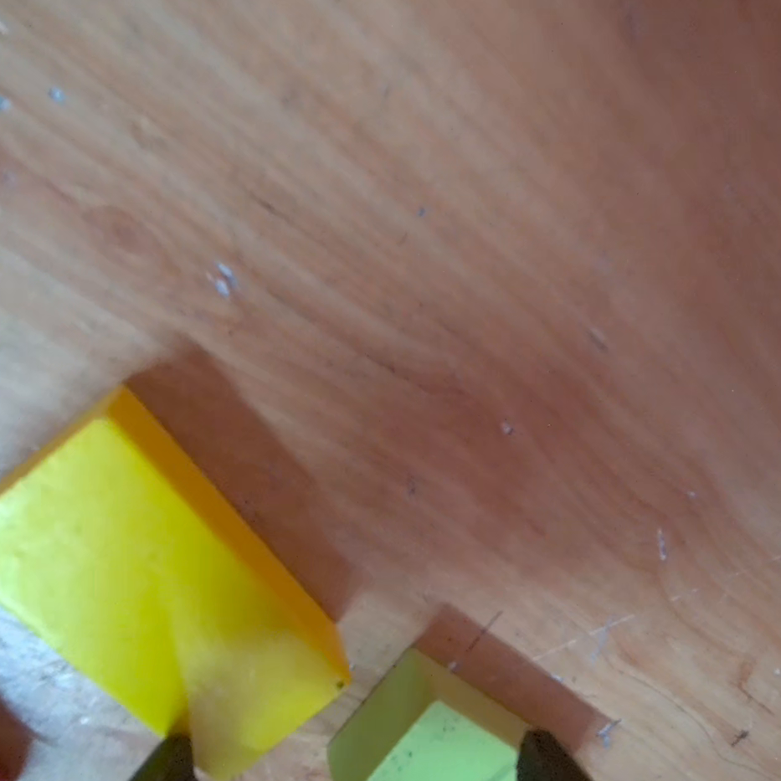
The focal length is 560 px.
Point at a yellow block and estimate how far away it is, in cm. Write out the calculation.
Pixel: (105, 542)
Endpoints: (27, 462), (274, 744)
Size in pixels = √((274 − 27)² + (744 − 462)²) = 375 px
Real size ≈ 6.0 cm
Distance from the camera = focal length × real size ÷ size in pixels = 560 × 6.0 ÷ 375 = 9.0 cm
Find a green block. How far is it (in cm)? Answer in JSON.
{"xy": [423, 752], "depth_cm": 11.2}
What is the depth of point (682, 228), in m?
0.11
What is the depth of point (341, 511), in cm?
10.9
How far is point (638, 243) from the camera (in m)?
0.11
